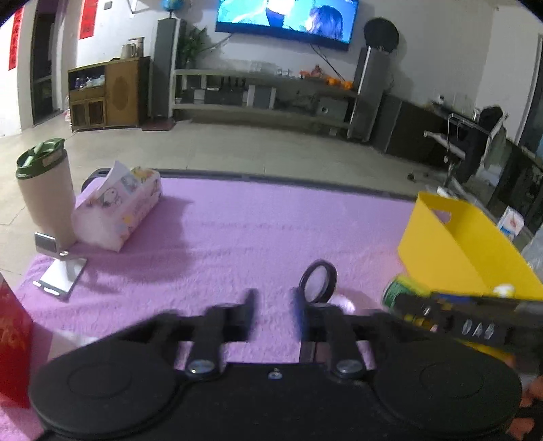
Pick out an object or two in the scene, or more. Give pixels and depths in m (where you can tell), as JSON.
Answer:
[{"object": "cartoon tissue box", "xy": [119, 207], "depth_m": 0.300}, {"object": "green lid", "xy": [40, 160]}, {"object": "purple mat", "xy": [255, 234], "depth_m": 0.389}, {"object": "red box", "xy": [12, 343]}, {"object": "black magnifying glass", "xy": [319, 282]}, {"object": "metal phone stand", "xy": [58, 268]}]

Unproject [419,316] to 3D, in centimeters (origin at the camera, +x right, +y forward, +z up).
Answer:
(10.8, 16.0, -6.3)

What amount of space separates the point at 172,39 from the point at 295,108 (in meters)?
1.31

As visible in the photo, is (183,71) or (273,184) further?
(183,71)

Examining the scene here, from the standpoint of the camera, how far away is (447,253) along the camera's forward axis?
280 millimetres

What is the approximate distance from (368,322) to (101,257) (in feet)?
1.15

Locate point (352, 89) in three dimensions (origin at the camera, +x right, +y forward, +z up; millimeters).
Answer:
(723, 2051, 1371)

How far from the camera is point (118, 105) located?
1665 mm

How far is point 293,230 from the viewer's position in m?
0.41

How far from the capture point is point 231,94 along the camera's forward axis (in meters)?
1.98

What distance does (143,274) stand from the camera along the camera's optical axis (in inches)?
11.39

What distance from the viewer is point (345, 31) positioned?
1.71 meters

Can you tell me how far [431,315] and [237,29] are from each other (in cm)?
240.8

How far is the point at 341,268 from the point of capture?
14.27 inches

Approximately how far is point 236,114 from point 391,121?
4.714ft

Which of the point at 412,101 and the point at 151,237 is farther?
the point at 412,101

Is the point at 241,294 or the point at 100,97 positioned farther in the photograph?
the point at 100,97

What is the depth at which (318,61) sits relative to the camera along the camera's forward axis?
6.333 ft
